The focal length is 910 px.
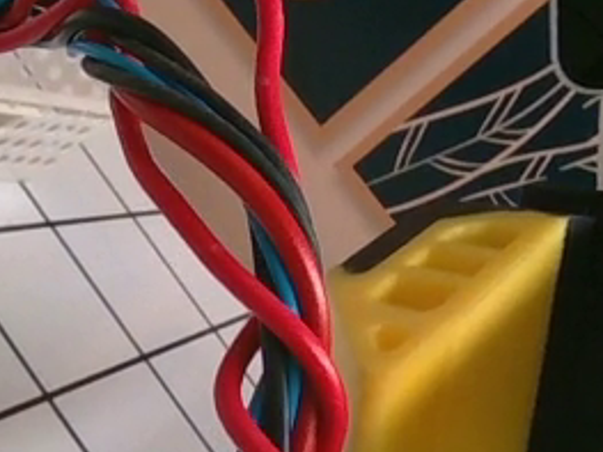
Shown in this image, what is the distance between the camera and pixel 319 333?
0.10 meters

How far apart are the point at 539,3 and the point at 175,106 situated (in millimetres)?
650

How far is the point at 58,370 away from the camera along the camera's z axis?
0.46 m

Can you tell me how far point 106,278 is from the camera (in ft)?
1.83

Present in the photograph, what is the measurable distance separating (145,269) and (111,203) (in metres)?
0.06

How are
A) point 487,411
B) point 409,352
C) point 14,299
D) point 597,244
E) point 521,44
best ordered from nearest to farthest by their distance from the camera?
point 409,352 < point 487,411 < point 597,244 < point 14,299 < point 521,44

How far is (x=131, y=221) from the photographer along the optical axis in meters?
0.63

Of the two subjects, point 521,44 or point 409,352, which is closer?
point 409,352

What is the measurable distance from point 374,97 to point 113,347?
0.33 m

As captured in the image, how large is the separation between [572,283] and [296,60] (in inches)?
24.42

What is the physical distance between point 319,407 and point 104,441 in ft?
1.23

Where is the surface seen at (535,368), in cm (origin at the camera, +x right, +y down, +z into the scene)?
(3.9, 2.4, 15.2)

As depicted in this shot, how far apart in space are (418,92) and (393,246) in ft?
1.97

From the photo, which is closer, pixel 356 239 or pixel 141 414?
pixel 141 414

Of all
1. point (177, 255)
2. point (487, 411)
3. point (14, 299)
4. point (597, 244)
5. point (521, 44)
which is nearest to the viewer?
point (487, 411)

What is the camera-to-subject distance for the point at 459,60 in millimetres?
724

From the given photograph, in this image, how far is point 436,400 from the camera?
0.12m

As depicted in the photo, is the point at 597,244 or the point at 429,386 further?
the point at 597,244

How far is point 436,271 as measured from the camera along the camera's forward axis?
13.9cm

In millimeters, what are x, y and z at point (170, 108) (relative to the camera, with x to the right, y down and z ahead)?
(-14, -13, 101)

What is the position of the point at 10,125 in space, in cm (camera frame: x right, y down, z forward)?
(-15.2, -5.2, 47.1)

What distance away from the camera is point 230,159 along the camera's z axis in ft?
0.33

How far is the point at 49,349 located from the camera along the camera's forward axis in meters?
0.46
